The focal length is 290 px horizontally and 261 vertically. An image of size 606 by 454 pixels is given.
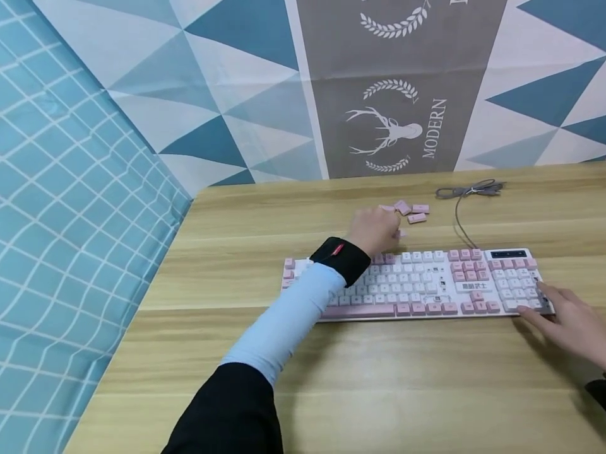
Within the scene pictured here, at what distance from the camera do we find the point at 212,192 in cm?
77.2

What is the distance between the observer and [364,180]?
69.2 cm

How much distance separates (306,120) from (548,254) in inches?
20.80

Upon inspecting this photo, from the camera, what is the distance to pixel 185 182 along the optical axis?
2.504 feet

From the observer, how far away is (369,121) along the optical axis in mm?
571

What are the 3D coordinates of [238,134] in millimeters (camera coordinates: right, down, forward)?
(-131, -217, 643)

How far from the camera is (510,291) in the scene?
416mm

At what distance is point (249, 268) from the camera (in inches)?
23.30

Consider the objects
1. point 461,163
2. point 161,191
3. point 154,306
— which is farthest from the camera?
point 161,191

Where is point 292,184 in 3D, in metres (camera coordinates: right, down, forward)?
(-0.023, -0.118, 0.742)

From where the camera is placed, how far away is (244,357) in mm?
314

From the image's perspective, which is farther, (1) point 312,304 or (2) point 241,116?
(2) point 241,116

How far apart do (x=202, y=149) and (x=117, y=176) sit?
169 mm

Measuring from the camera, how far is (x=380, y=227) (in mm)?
431

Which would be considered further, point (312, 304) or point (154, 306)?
point (154, 306)

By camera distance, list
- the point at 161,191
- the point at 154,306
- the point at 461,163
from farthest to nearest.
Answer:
the point at 161,191, the point at 461,163, the point at 154,306

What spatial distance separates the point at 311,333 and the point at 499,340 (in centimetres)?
28.6

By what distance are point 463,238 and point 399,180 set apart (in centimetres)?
22.4

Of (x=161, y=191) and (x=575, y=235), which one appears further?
(x=161, y=191)

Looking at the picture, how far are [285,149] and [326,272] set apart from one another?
391 millimetres

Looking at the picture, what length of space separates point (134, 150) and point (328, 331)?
21.24 inches

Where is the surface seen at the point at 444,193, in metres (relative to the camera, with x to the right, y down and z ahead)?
(0.302, -0.081, 0.590)

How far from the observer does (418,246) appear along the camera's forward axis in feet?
1.756
